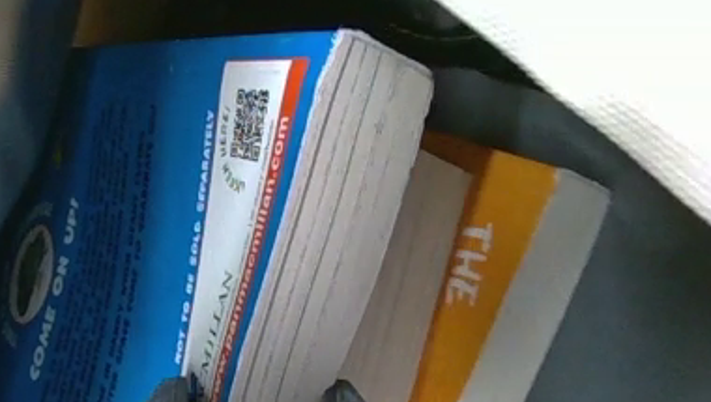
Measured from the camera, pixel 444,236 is 0.17 m away.
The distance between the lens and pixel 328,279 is 0.13 m.
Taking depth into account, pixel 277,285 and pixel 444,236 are 0.05 m apart.
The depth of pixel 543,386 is 0.18 m.
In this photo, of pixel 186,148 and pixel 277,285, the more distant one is pixel 186,148.
